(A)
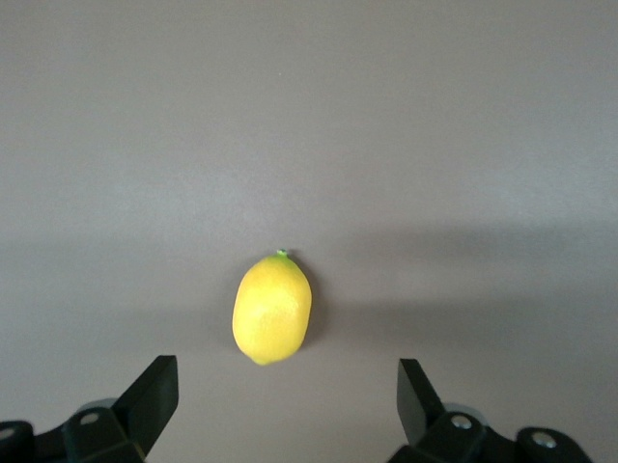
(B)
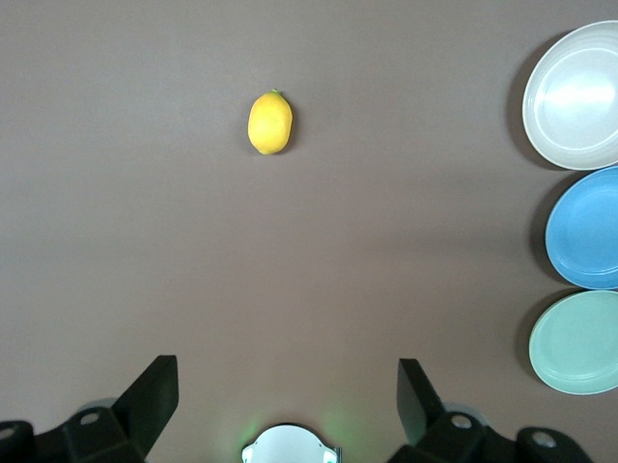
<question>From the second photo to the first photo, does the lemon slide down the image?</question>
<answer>Yes</answer>
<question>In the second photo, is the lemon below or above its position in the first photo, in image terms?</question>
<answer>Above</answer>
